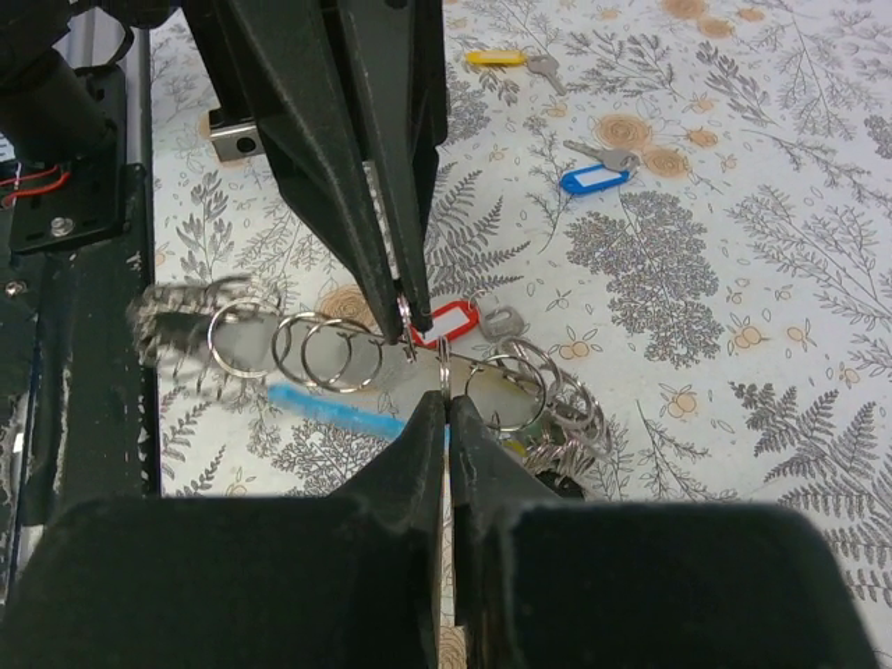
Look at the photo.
fingertip-to-strap seen at (331,413) lateral offset: left 0.063 meters
remaining gripper advance to the strap seen at (331,413): 0.073 meters
the red-tagged key seen at (448,324) camera depth: 0.309 meters
